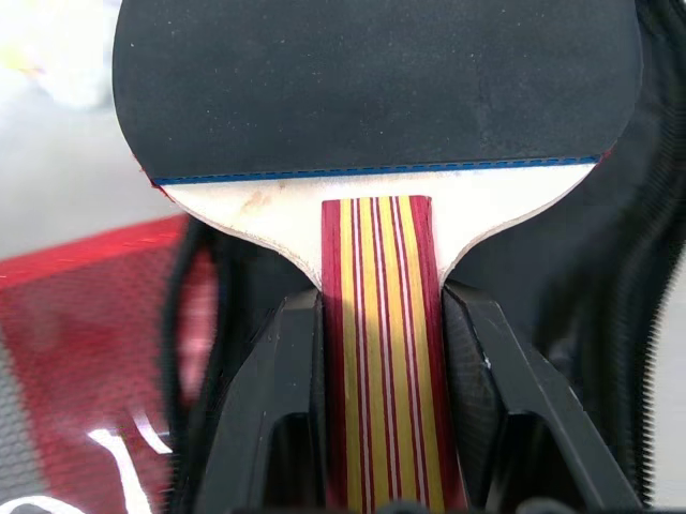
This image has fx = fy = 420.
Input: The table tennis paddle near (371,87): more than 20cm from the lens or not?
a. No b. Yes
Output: a. No
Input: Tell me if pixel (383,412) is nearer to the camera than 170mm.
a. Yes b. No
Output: a. Yes
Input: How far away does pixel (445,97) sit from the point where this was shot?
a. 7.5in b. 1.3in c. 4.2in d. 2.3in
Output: c. 4.2in
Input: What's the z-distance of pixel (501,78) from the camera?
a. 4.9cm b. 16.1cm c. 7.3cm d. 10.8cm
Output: d. 10.8cm
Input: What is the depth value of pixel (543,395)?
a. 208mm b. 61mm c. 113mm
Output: b. 61mm
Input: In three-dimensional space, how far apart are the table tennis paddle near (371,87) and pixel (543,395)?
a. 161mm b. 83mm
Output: b. 83mm
